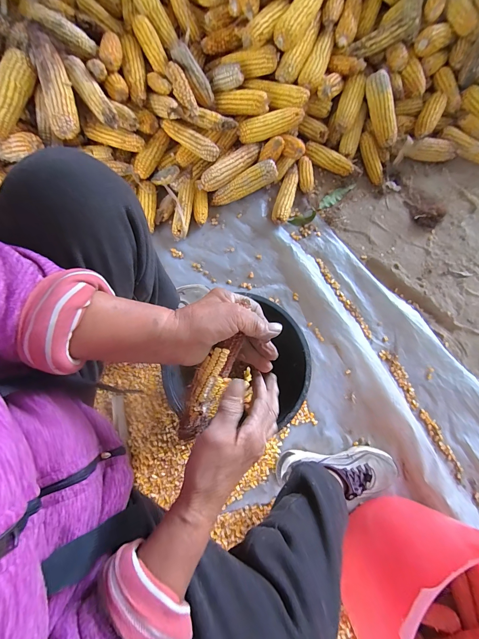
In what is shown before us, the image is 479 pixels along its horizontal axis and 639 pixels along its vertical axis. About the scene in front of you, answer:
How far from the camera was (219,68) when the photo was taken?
59.0cm

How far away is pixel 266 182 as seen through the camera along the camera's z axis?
64.7cm

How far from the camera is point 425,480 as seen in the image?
57.7 cm

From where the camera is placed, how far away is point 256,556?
33.0 cm

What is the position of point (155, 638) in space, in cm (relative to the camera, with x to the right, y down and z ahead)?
(-6.2, 23.6, 21.6)

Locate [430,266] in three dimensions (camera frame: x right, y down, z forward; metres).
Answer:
(0.431, -0.119, 0.658)

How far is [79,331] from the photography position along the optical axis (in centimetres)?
24.3

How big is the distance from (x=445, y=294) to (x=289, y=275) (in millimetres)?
344

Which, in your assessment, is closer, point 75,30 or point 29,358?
point 29,358

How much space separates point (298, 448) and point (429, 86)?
83.2 cm

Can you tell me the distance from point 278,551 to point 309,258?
21.65 inches

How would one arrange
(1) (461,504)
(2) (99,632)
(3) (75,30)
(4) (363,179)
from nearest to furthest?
(2) (99,632) → (3) (75,30) → (1) (461,504) → (4) (363,179)

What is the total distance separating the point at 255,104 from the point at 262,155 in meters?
0.093

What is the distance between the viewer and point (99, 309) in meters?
0.248

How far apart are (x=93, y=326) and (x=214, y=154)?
1.679 feet

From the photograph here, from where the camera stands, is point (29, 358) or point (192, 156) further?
point (192, 156)

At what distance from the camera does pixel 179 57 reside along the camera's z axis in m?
0.554

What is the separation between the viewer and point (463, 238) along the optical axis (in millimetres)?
656

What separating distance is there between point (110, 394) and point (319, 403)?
450 millimetres

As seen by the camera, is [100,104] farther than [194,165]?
No

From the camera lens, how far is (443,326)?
644mm

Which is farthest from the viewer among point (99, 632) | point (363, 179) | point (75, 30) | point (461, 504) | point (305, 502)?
point (363, 179)

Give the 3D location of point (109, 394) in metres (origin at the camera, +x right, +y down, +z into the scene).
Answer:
(-0.277, 0.160, 0.620)
